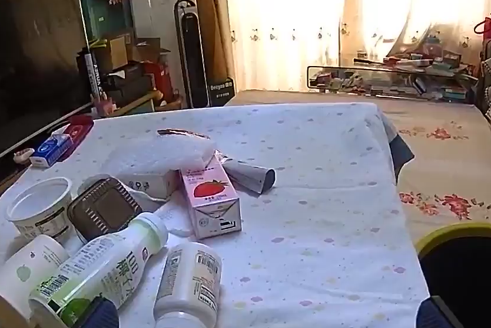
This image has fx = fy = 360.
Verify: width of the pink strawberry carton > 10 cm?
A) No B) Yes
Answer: A)
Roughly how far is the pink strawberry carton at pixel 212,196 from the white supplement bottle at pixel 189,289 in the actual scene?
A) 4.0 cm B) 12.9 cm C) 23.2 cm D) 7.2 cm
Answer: B)
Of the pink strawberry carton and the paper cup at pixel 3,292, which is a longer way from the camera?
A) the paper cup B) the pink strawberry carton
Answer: B)
